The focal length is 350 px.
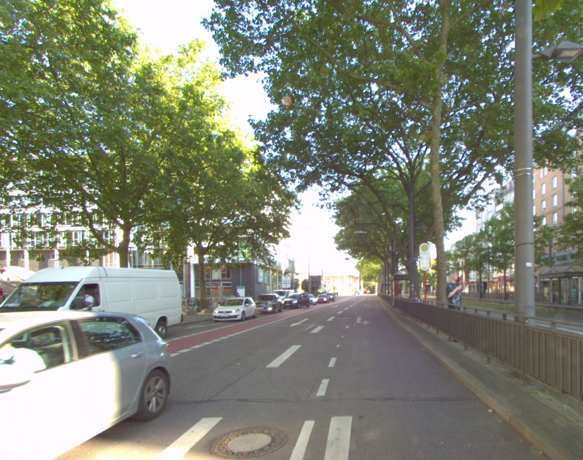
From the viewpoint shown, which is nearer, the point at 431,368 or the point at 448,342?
the point at 431,368

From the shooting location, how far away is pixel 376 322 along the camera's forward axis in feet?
55.4

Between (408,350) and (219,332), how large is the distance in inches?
369

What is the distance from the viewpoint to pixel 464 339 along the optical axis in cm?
675

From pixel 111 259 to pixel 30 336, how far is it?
243 feet

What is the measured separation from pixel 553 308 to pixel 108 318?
26.9m

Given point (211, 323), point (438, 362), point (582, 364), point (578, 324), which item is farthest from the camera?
point (211, 323)

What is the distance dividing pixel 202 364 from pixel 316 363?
283cm

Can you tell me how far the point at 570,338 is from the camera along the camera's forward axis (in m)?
3.17

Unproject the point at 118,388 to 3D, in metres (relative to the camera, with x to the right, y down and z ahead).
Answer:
(-1.85, 1.72, 3.87)

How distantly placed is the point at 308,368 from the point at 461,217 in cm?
4098

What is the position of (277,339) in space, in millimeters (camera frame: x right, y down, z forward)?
(-496, 3954, 12367)

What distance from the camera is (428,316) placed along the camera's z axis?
10746 millimetres

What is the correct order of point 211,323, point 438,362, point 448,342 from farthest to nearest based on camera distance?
point 211,323, point 448,342, point 438,362

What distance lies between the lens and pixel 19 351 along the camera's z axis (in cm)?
332

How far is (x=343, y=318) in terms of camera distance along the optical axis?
2016cm

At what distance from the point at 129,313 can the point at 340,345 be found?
6657mm

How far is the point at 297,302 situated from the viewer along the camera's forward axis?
34955mm

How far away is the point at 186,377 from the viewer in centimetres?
721

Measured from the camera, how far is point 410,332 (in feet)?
36.9

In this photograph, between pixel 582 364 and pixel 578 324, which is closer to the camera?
pixel 582 364

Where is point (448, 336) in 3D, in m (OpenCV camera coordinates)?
(4.05, 2.69, 8.12)

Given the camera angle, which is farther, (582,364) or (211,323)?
(211,323)
